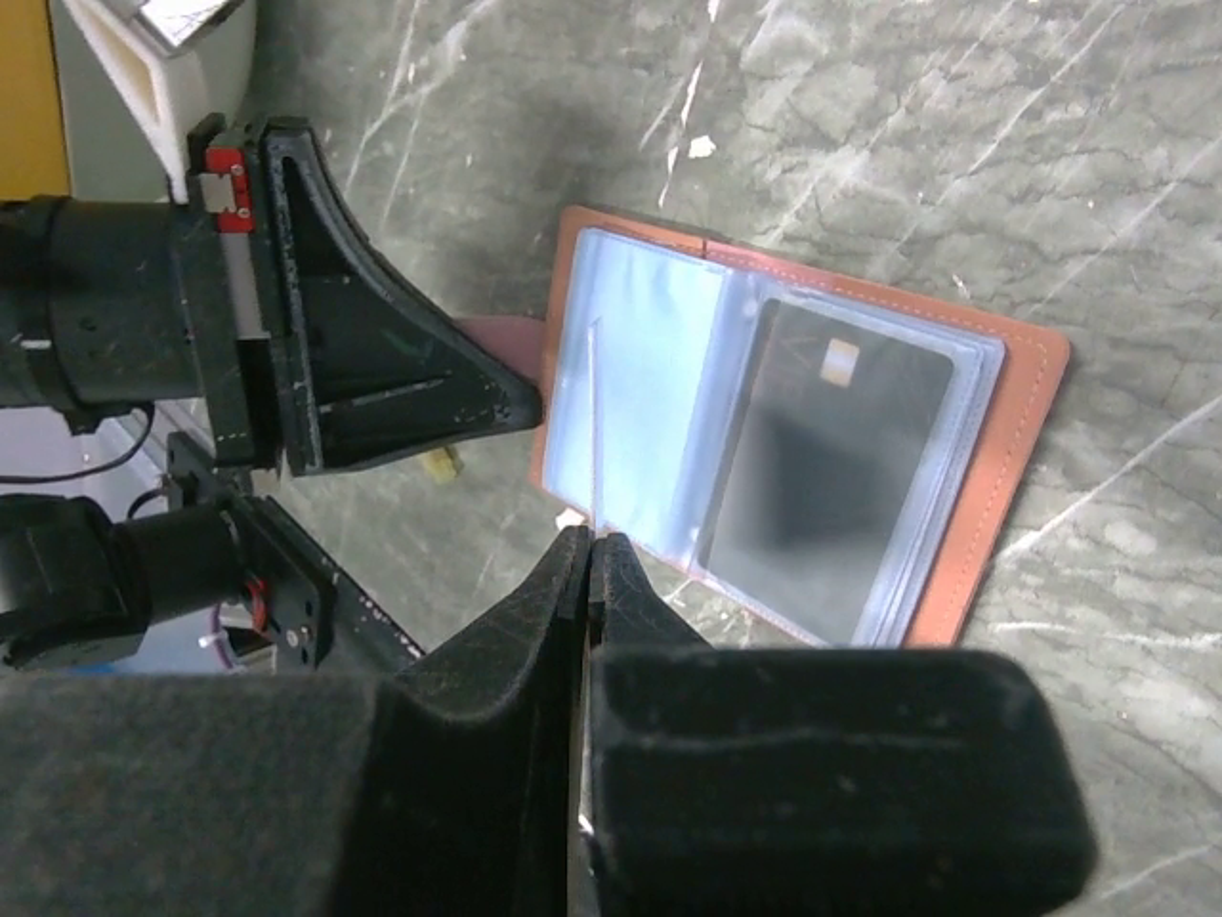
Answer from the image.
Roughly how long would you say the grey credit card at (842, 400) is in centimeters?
Roughly 8.9 cm.
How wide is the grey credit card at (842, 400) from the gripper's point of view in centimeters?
Around 5.4 cm, I'd say.
